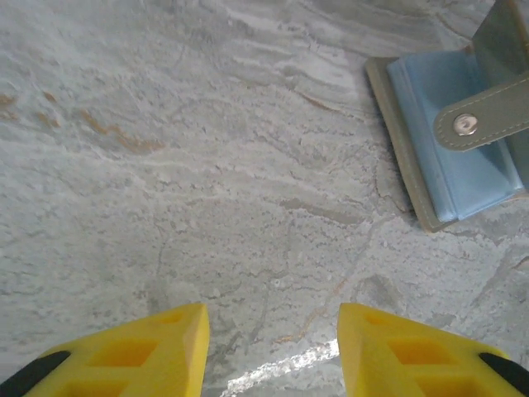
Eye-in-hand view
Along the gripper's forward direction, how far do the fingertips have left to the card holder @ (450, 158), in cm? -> That'd be 10.4 cm.
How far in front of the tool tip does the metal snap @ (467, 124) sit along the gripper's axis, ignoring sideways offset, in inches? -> Close to 3.0 in.
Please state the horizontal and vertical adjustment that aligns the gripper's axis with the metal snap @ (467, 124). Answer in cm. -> The sideways and vertical offset from the gripper's axis to the metal snap @ (467, 124) is 8.7 cm right and 4.0 cm up.
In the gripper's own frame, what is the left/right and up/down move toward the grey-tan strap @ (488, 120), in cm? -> Move the gripper 9.6 cm right and 4.2 cm up.
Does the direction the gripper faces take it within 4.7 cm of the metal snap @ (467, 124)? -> no
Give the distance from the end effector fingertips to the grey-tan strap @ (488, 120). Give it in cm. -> Around 12.9 cm, I'd say.
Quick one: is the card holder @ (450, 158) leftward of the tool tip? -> no
